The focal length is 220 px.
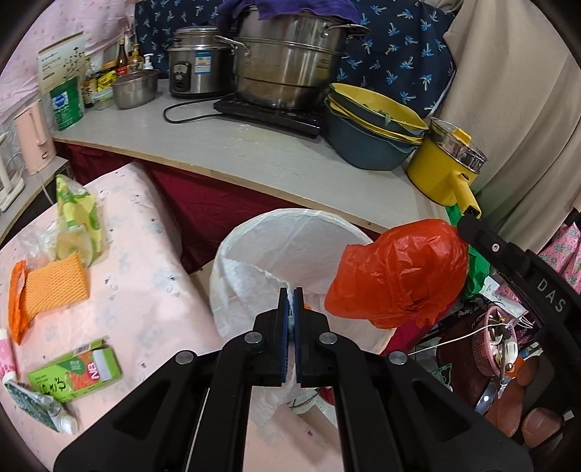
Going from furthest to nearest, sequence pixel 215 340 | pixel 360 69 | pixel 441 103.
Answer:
pixel 360 69 → pixel 441 103 → pixel 215 340

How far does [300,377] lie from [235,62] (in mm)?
608

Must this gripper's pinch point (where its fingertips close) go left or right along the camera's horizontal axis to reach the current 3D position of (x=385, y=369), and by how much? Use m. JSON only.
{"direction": "right", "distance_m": 0.033}

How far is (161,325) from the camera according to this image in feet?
0.691

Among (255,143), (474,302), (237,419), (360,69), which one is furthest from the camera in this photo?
(474,302)

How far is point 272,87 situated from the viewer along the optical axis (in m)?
0.434

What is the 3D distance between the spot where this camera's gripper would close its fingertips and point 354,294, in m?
0.057

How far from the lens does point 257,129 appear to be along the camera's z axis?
0.483 m

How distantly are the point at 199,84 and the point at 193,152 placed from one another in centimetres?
36.5

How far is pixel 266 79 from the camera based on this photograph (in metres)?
0.416

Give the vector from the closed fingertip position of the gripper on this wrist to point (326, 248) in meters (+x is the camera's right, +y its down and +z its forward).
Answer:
(0.062, -0.013, 0.257)

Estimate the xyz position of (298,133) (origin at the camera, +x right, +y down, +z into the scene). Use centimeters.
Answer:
(1.7, -24.8, 50.2)

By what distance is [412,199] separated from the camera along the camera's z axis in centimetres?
42.7

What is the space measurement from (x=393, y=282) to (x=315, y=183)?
0.274 m

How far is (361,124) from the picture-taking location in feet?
1.195

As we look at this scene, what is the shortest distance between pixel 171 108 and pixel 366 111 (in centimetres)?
54.8

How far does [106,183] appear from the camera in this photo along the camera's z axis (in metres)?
0.329

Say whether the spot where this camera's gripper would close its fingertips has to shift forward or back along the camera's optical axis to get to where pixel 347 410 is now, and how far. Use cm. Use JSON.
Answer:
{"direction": "back", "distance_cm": 8.6}

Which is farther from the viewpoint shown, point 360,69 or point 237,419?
point 360,69

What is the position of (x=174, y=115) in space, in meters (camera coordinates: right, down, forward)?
(-0.322, -0.332, 0.489)

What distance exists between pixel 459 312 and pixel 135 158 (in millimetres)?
1543

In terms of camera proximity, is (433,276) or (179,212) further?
(179,212)

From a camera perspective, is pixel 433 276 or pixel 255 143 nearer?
pixel 433 276

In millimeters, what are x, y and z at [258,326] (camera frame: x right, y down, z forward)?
(-14, 39, 90)

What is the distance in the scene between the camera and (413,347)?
73.6 centimetres

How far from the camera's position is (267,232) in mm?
346

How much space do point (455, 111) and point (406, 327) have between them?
72.9 cm
